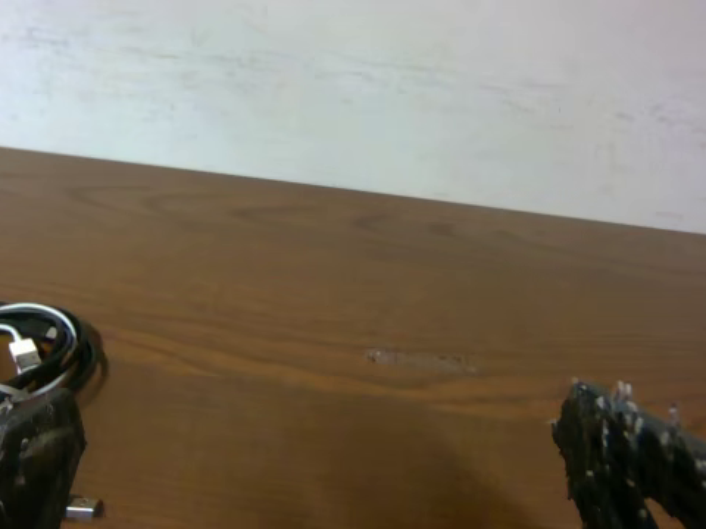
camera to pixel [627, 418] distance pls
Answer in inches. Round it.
3 in
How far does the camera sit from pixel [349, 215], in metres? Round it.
0.55 m
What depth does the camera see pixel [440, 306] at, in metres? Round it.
0.42 m
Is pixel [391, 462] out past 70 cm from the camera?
no
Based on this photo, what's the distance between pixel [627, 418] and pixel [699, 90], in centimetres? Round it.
60 cm
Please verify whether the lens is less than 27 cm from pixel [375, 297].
no
